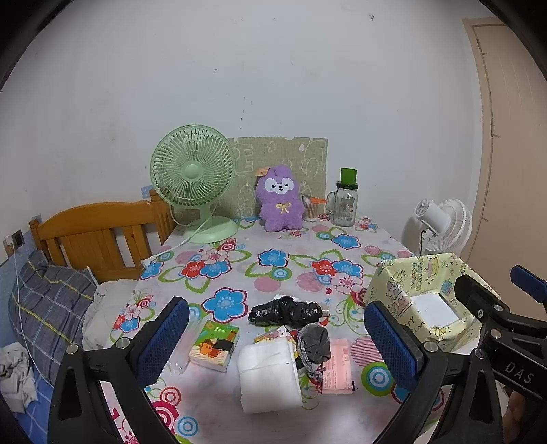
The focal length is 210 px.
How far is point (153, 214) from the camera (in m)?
0.657
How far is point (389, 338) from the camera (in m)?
0.078
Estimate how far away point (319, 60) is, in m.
0.539
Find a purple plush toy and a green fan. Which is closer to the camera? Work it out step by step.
Purple plush toy: at (282, 210), depth: about 62.6 cm
Green fan: at (192, 164), depth: about 44.2 cm
Comparison: 44.2 < 62.6
Closer to the camera: green fan
